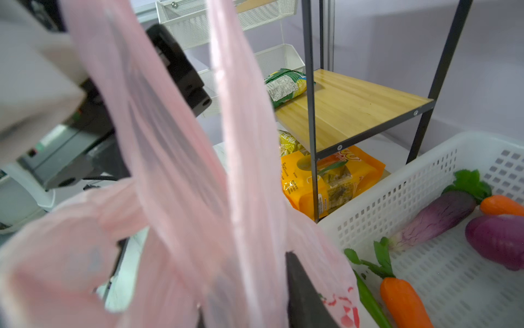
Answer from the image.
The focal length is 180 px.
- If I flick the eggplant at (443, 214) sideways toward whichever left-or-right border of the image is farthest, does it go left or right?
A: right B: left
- B
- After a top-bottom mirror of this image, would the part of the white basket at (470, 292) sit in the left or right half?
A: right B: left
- A
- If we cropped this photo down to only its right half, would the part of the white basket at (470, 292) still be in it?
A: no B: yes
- B
